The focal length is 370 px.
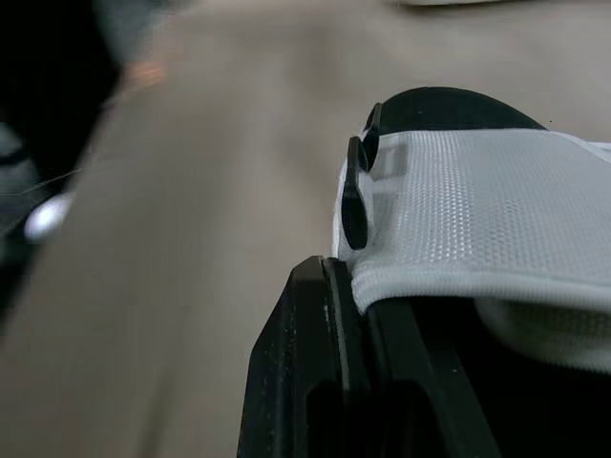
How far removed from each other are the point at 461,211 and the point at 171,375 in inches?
4.14

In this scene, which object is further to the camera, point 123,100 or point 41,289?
point 123,100

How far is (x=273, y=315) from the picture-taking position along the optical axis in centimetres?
7.3

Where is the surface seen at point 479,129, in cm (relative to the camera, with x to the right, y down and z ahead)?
(5.9, -3.4, 12.3)

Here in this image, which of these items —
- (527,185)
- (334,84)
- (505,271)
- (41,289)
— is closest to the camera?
(505,271)

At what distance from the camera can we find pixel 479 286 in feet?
0.203

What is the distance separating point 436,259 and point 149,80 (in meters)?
0.253

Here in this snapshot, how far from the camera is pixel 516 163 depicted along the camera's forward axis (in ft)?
0.310

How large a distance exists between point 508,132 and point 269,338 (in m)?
0.095

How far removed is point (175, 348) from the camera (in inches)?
5.13

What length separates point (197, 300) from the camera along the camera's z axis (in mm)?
142

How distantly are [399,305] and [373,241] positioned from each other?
1.6 cm

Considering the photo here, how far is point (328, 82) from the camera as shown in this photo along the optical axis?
23.9cm

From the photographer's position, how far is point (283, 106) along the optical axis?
8.84 inches

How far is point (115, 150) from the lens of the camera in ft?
0.679

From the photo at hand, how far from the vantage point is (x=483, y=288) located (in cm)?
6.2

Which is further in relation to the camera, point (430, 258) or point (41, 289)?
point (41, 289)

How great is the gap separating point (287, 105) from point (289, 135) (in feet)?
0.097

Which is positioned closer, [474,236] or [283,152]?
[474,236]

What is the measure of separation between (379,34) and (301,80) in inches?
3.29

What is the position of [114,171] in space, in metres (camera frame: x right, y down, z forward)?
(-0.101, -0.032, 0.196)

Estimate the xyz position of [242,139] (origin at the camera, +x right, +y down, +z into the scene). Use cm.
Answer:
(-3.4, -5.0, 20.6)

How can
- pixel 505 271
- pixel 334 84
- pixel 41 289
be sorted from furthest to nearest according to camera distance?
1. pixel 334 84
2. pixel 41 289
3. pixel 505 271
